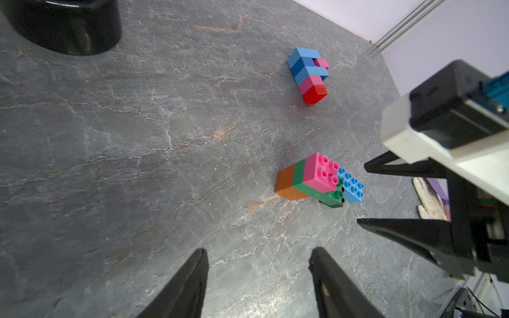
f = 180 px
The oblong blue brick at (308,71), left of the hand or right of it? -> Right
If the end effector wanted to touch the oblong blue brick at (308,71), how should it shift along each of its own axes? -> 9.6 cm to the right, 7.1 cm up and 29.9 cm forward
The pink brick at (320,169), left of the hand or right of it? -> Right
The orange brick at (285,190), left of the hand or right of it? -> Right
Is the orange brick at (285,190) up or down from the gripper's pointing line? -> Down
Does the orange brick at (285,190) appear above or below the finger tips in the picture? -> Above
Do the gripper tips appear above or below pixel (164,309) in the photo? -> Above
